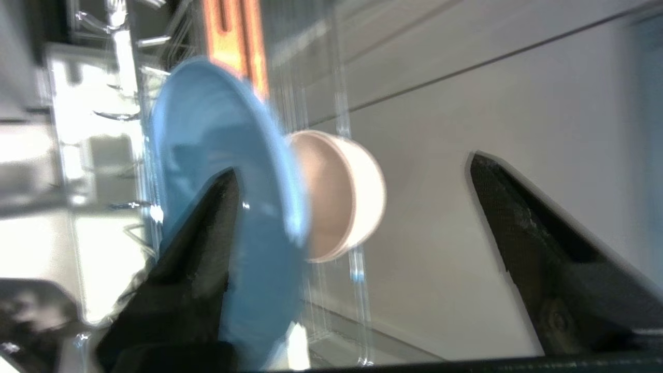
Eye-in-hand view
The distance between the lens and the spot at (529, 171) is 29 cm.
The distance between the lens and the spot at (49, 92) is 51 cm.
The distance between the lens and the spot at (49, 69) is 51 cm.
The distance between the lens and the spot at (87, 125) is 53 cm.
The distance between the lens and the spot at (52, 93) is 51 cm.
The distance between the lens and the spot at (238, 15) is 28 cm.
